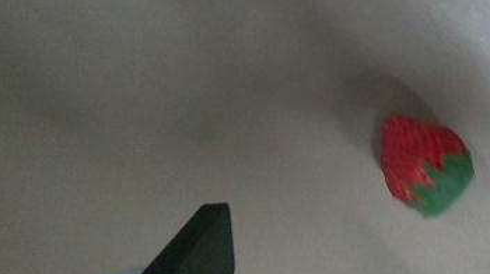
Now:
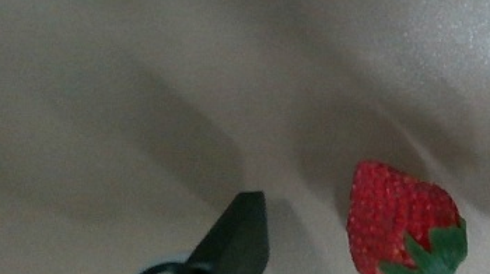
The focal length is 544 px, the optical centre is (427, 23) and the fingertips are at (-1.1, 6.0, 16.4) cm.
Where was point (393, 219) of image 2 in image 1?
[413, 153]
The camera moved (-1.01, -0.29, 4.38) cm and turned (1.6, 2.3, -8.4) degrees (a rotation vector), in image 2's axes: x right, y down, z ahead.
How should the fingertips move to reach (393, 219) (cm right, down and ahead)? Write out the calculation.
Match in image 1: (413, 153)
Lens distortion: small
Corrected for the turn = (413, 153) rotated by (-1.6, -2.3, 8.4) degrees = (371, 164)
Parallax in y = 164 - 219 = -55 px
Pixels from centre = 164 - 23 = 141 px
Depth = (focal length * move down - pixels from centre * move ahead) / parallax = (544 * (-0.29) - 141 * 4.38) / (-55) = (-157.76 - 617.58) / (-55) = -775.34 / (-55) = 14.1 cm
Right of the camera = (x - centre x) * depth / focal length = (393 - 427) * 14.1 / 544 = -0.9 cm
Down from the camera = (y - centre y) * depth / focal length = (219 - 23) * 14.1 / 544 = 5.1 cm
From the fingertips = (right, down, depth) - fingertips = (-0.9, 5.1, 14.1) - (-1.1, 6.0, 16.4) = (0.2, -0.9, -2.3) cm
Would the fingertips close on that exact spot? maybe
